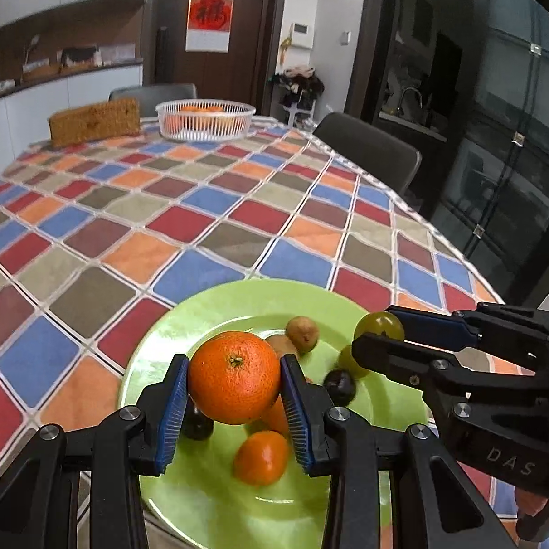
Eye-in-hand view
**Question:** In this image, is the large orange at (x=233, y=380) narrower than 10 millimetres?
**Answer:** no

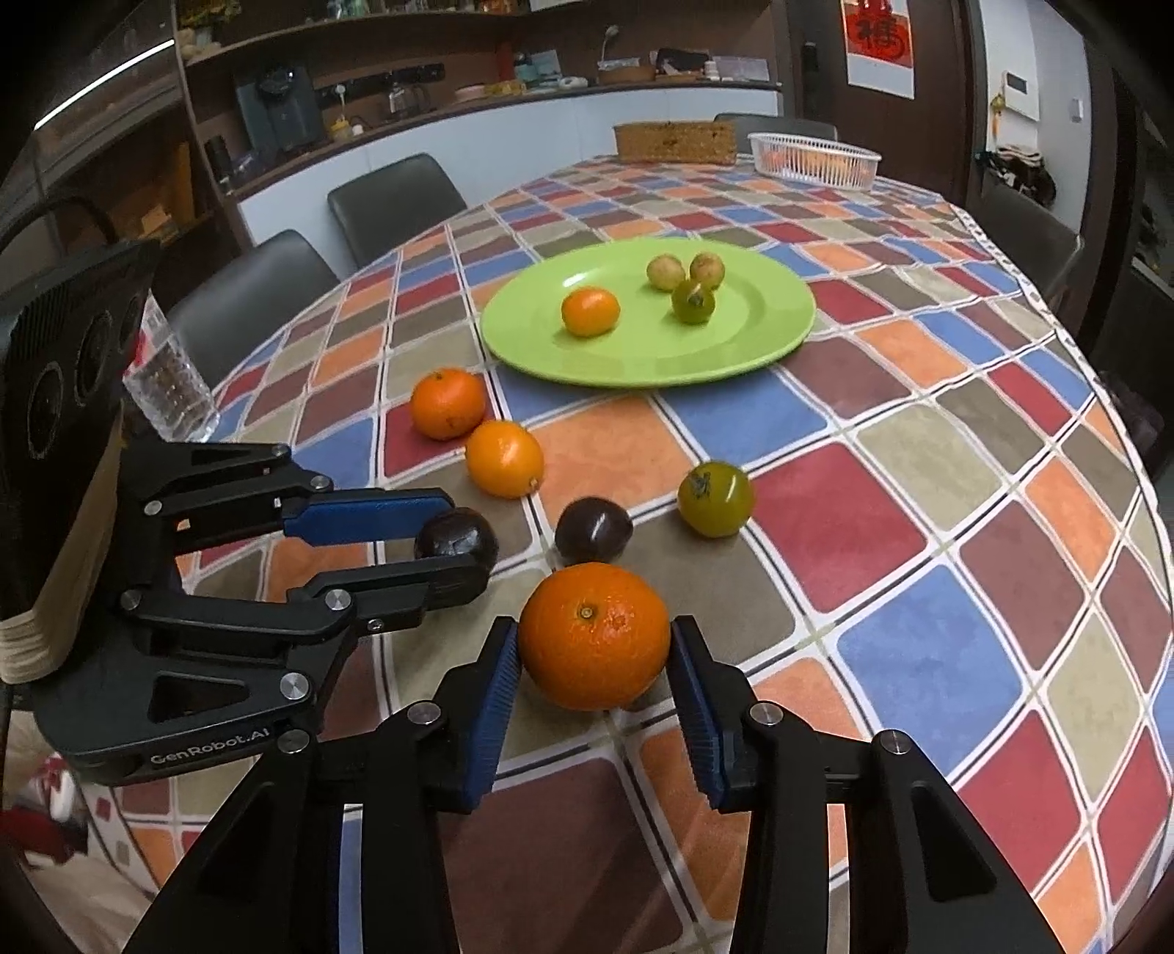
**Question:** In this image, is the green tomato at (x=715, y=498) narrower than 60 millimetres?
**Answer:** yes

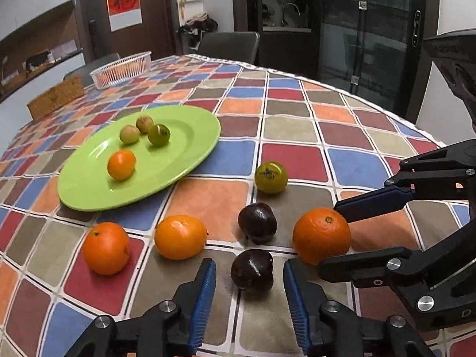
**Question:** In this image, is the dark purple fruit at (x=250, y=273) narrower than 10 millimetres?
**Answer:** no

